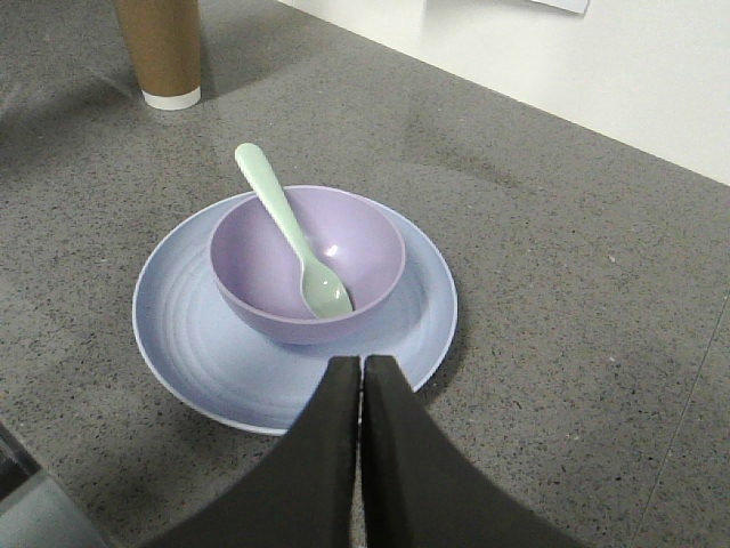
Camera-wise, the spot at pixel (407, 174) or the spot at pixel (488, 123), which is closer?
the spot at pixel (407, 174)
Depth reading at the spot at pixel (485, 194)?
roughly 530 mm
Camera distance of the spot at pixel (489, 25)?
roughly 643 mm
